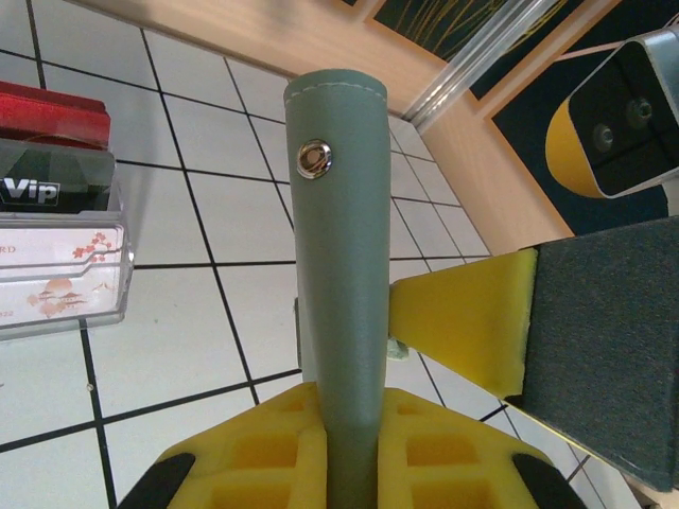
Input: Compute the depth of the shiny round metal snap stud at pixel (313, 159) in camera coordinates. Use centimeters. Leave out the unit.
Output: 7.0
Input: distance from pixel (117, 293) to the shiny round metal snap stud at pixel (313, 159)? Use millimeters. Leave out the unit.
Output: 235
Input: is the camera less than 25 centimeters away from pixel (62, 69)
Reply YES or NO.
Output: NO
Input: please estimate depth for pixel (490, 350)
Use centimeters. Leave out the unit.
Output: 9.4
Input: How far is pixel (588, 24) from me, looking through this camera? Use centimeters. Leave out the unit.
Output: 63.8
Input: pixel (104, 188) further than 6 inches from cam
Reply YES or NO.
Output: YES
